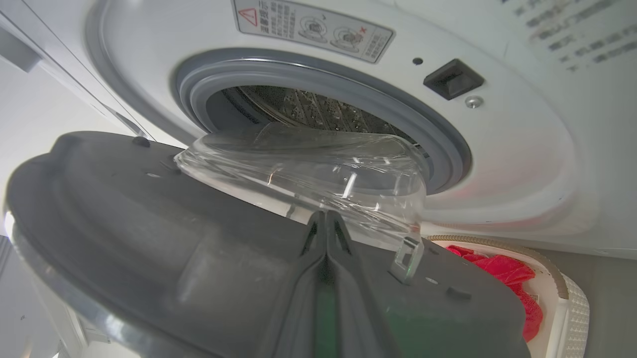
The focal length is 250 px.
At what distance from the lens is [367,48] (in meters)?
0.125

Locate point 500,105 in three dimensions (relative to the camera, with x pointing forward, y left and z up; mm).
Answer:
(135, -104, 42)

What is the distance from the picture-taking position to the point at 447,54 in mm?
113

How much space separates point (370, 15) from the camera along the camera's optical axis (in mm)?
104

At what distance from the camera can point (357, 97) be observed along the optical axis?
0.162 m

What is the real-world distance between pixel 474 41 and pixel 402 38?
36 millimetres

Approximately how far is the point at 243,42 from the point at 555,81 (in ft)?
0.503

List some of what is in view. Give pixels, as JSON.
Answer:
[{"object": "washing machine", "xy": [497, 148]}, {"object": "glass bowl", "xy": [323, 169]}]

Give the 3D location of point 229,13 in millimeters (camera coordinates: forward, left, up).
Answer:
(125, 45, 86)

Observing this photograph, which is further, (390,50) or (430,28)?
(390,50)

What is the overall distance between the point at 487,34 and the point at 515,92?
62mm

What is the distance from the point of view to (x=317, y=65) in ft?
0.495

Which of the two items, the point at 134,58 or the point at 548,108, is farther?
the point at 134,58

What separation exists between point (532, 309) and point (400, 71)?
0.456m

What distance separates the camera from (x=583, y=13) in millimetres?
63

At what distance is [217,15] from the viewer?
0.127 m

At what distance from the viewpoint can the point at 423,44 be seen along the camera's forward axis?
0.111 meters
